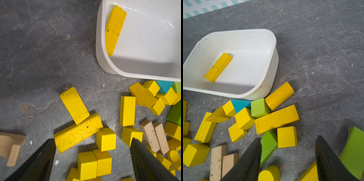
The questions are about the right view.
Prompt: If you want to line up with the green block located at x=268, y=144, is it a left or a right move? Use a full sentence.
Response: To center on the green block located at x=268, y=144, the arm must translate left.

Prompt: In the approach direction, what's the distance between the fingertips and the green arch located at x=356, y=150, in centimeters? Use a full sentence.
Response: The forward offset of the green arch located at x=356, y=150 from the gripper's fingertips along the approach axis is 3.2 cm.

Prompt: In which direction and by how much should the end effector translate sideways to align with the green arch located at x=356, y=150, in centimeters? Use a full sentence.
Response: Seen from the wrist camera, the green arch located at x=356, y=150 is offset from the fingertips by 10.0 cm right.

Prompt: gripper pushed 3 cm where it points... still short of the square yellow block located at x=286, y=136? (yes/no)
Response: yes

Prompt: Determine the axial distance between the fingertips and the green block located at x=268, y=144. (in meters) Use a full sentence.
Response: The forward distance from the fingertips along the tool axis to the green block located at x=268, y=144 is 0.055 m.

